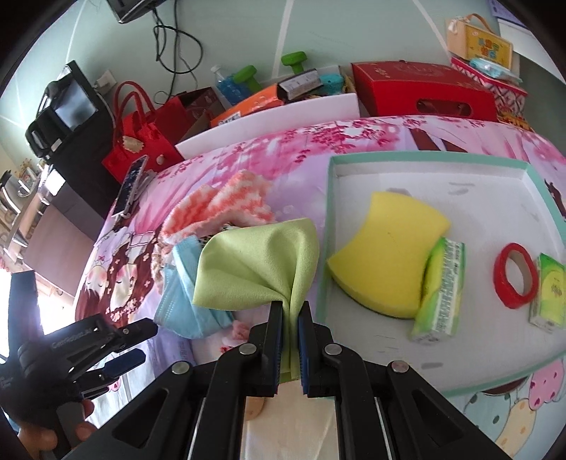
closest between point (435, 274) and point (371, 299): point (435, 274)
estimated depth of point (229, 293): 0.136 metres
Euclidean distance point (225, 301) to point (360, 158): 0.202 metres
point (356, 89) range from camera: 0.458 metres
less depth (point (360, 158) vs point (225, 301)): point (225, 301)
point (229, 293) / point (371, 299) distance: 0.094 metres
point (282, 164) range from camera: 0.292 metres
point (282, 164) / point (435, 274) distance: 0.247 metres
